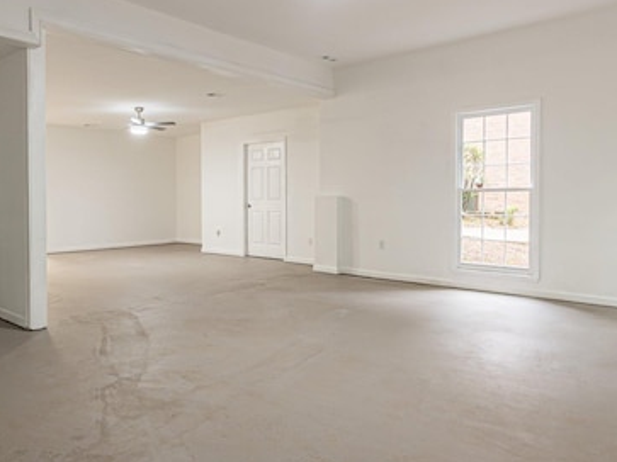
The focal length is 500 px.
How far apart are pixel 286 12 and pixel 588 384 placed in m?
3.91

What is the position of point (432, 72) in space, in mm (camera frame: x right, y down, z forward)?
(1504, -1999, 6386)

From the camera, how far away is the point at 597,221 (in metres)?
5.51

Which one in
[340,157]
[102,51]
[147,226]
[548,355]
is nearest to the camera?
[548,355]

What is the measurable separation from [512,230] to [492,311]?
1290mm

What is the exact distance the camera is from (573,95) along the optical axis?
18.1ft

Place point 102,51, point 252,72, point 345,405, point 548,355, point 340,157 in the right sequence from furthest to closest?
1. point 340,157
2. point 252,72
3. point 102,51
4. point 548,355
5. point 345,405

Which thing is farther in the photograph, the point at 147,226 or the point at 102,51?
the point at 147,226

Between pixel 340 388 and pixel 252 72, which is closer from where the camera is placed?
pixel 340 388

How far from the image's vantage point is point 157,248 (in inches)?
409

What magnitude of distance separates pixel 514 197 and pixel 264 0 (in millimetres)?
3552

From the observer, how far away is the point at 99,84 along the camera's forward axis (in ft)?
20.6

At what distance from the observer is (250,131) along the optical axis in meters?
9.22

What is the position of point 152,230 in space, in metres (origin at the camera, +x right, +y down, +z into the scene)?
(-3.61, -0.03, 11.13)

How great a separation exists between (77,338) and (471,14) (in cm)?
480

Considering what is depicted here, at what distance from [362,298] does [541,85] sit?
2.99 metres

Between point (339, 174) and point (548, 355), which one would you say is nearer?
point (548, 355)

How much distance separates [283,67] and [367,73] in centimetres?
127

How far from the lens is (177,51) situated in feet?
16.1

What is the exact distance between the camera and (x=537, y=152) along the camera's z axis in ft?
19.0

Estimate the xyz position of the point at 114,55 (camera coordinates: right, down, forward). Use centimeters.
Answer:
(-210, -190, 506)

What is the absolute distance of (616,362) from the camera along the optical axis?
380 cm

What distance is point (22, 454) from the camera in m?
2.14
